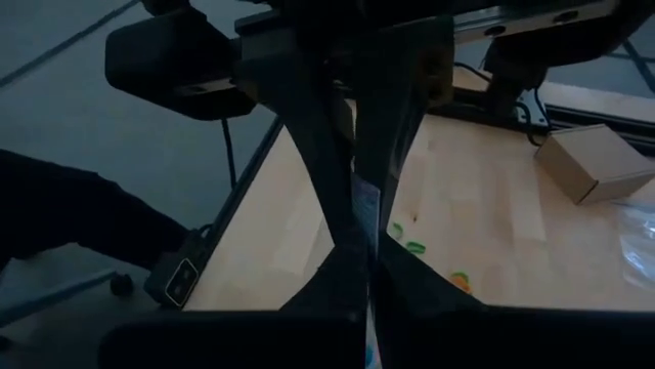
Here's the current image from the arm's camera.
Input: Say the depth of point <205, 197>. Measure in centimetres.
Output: About 134.6 cm.
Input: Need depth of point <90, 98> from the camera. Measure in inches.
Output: About 68.3 in.
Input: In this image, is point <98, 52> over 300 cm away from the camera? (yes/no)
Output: No.
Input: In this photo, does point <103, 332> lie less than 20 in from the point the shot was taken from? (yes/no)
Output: No.
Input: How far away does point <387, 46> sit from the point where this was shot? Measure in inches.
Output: About 4.0 in.
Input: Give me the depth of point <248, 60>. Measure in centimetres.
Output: About 11.6 cm.
